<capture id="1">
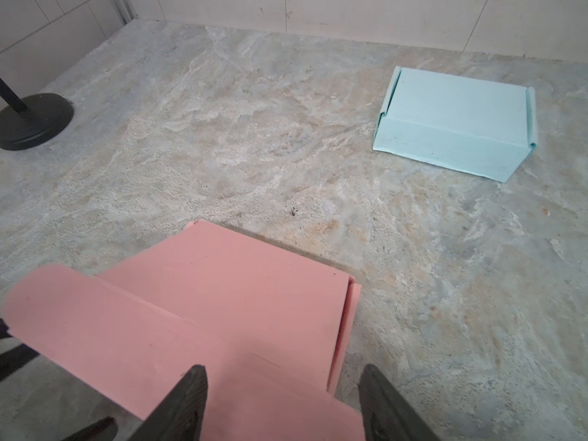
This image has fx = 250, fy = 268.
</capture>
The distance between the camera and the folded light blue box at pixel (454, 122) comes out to 11.5 inches.
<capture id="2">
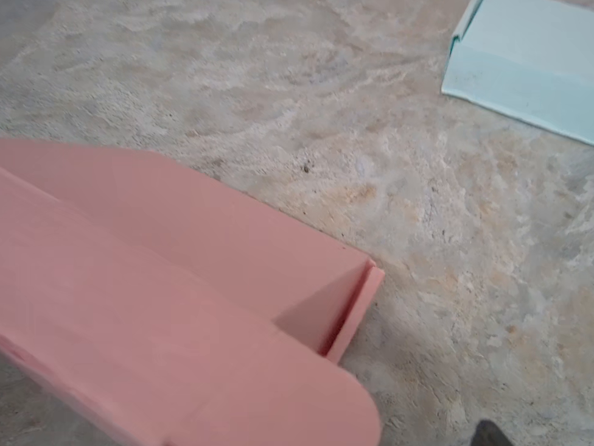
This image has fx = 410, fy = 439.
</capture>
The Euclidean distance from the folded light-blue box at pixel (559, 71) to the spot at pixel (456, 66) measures 2.9 inches.
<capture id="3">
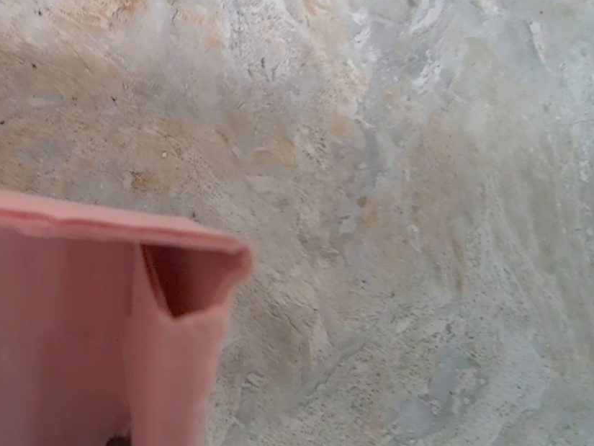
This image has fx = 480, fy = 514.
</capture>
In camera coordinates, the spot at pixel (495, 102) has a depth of 10.5 inches.
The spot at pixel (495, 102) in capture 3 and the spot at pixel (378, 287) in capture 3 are 4.4 inches apart.
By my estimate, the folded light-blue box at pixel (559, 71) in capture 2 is 10.8 inches from the camera.
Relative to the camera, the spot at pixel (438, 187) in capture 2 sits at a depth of 10.7 inches.
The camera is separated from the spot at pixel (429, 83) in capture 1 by 13.1 inches.
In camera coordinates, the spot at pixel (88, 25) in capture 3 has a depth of 6.0 inches.
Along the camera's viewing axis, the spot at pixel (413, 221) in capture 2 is 10.1 inches out.
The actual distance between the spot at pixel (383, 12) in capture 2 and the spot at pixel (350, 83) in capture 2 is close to 4.6 inches.
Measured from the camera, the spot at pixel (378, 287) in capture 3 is 8.4 inches away.
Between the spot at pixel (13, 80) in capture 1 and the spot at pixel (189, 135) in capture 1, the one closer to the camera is the spot at pixel (189, 135) in capture 1.
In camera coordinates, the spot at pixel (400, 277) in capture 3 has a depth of 8.7 inches.
